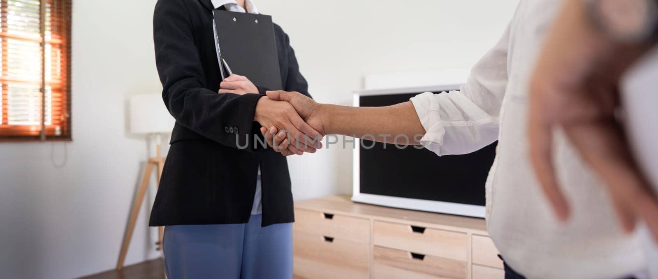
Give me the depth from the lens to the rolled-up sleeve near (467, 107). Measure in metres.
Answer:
1.141 m.
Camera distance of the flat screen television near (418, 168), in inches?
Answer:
104.1 in.
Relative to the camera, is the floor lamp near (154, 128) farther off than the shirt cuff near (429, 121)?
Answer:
Yes.
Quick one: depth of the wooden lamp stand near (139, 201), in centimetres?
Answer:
335.4 cm.
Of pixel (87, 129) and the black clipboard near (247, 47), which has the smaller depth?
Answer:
The black clipboard near (247, 47).
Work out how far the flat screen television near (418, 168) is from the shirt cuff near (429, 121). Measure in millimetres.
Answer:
1503 mm.
